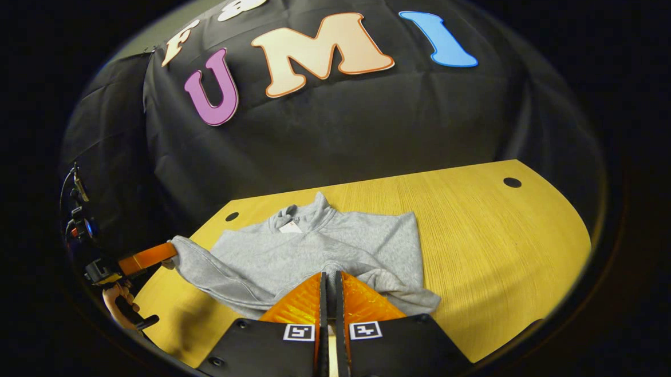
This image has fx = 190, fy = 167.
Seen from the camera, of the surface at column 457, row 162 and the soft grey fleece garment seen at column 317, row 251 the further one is the surface at column 457, row 162.
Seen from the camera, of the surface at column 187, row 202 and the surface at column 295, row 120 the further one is the surface at column 187, row 202.
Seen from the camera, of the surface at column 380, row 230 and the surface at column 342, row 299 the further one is the surface at column 380, row 230.
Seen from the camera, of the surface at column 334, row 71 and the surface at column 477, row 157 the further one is the surface at column 477, row 157.
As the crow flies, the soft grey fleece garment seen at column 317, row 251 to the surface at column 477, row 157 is 57.5 cm.
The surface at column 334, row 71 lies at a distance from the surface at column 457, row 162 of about 47.5 cm.
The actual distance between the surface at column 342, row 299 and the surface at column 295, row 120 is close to 50.9 cm.
